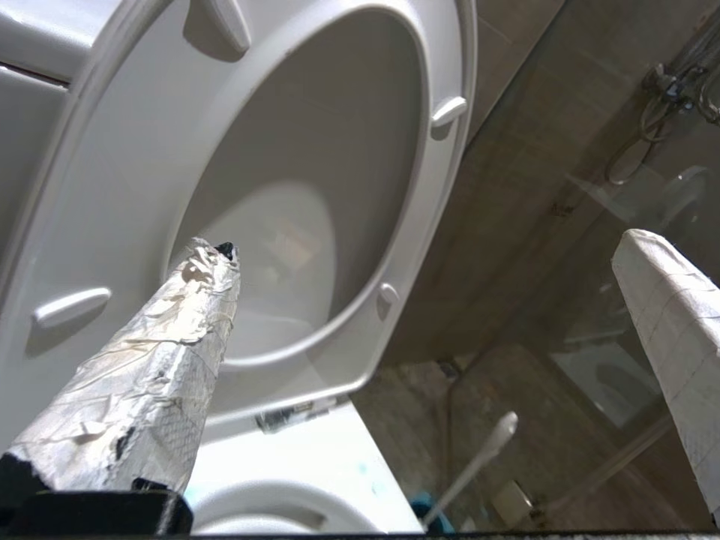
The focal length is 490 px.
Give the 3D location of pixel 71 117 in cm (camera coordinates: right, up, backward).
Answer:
(-14.5, 7.7, -25.2)

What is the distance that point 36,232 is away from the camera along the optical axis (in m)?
0.265

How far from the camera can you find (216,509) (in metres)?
0.416

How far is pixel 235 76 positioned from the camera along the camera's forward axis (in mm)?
286

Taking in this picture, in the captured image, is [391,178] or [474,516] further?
[474,516]

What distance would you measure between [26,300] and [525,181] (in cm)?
92.7

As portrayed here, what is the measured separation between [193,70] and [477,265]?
929 mm

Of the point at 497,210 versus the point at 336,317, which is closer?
the point at 336,317

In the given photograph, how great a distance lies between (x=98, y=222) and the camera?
28.3 cm

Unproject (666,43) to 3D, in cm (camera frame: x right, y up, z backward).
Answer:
(58.8, 43.6, -90.3)

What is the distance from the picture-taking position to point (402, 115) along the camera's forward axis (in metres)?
0.402

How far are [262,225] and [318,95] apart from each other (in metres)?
0.119

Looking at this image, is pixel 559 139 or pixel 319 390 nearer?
pixel 319 390

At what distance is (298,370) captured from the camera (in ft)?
1.595

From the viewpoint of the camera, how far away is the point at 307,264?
466mm

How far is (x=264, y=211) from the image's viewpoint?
411 millimetres

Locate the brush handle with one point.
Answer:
(481, 458)

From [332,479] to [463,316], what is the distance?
2.638 ft
